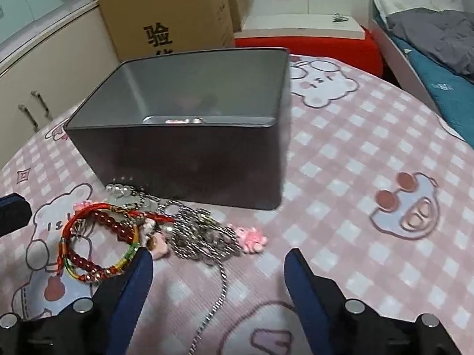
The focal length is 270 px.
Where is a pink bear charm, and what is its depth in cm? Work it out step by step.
Location: (251, 240)
Endpoints: (238, 240), (267, 240)
Span in the image = 267 − 238 = 29 px
Physical span ≈ 1.7 cm
Depth = focal length × physical span / span in the image = 270 × 1.7 / 29 = 15.8 cm
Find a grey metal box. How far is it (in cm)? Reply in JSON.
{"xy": [229, 97], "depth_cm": 22.1}
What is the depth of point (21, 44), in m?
0.658
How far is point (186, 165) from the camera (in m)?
0.157
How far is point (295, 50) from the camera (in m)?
1.185
